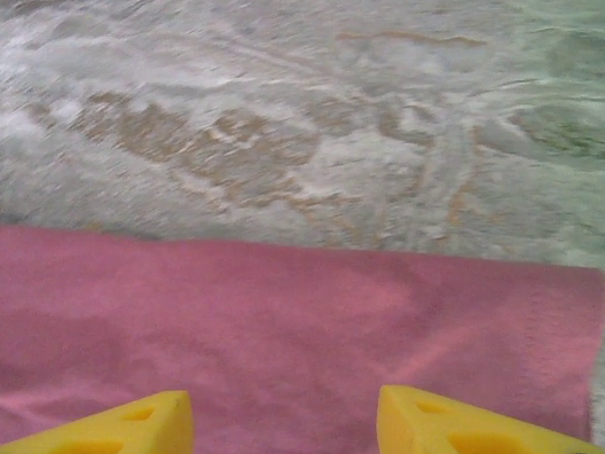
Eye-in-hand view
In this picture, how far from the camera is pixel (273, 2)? 22.2 centimeters
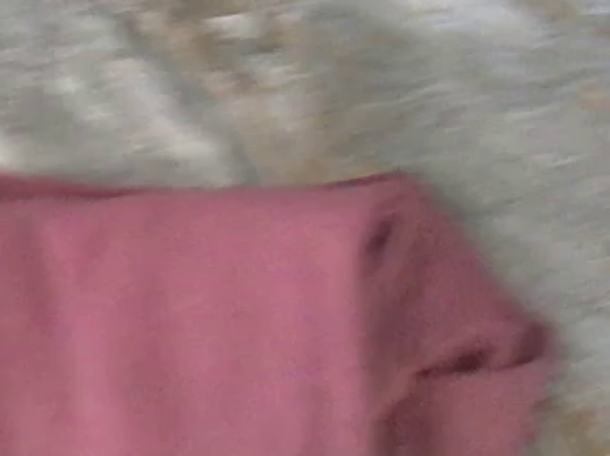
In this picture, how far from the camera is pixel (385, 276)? 18.2 centimeters
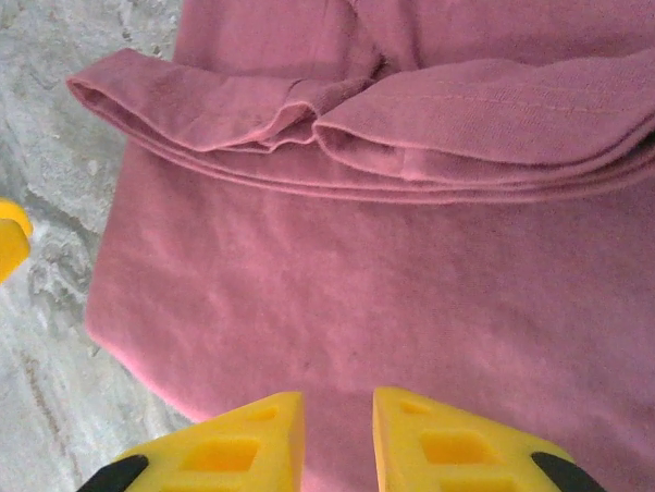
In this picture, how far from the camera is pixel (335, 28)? 17.0 centimeters
